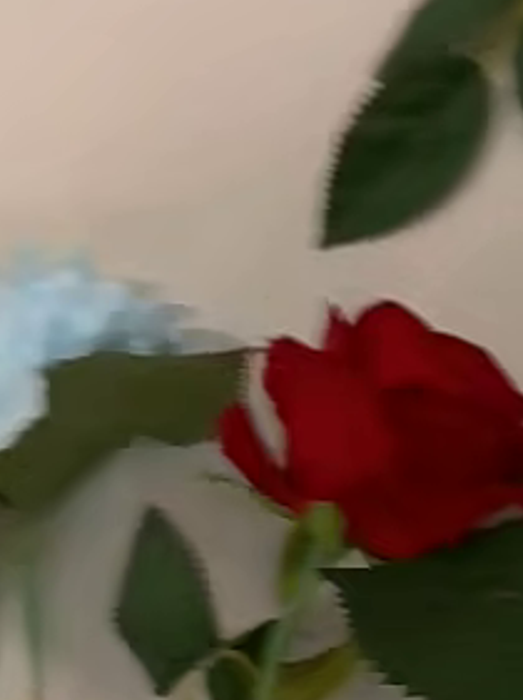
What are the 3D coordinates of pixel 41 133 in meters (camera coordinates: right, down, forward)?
(-0.101, -0.098, 0.457)

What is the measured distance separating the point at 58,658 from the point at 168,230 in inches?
6.94

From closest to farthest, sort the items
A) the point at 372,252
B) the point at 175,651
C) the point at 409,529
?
the point at 409,529, the point at 175,651, the point at 372,252

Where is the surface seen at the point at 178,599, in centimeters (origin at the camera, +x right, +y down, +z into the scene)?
(-2.4, 7.2, 27.7)

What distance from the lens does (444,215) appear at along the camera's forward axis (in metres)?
0.32

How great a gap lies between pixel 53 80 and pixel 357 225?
194mm

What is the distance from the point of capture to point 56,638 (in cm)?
38.3

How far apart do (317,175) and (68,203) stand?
131 millimetres

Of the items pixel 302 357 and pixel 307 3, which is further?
pixel 307 3

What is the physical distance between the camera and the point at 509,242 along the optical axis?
0.31 metres

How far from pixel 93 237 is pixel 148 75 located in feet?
0.23

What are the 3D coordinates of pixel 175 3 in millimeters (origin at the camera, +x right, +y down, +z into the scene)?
(-36, -143, 422)

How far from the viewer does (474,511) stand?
0.795ft

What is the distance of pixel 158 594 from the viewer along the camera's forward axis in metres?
0.28

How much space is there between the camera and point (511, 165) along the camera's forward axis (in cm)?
31.2

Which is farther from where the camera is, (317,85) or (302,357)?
(317,85)

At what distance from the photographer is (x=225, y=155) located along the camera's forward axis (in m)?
0.39

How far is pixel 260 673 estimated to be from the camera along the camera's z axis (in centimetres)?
28.6

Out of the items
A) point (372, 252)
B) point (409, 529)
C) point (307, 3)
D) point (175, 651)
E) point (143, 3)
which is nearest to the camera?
point (409, 529)

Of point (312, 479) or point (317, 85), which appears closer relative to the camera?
point (312, 479)

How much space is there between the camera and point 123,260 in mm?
407

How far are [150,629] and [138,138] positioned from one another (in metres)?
0.22

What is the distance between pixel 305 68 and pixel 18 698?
0.27m
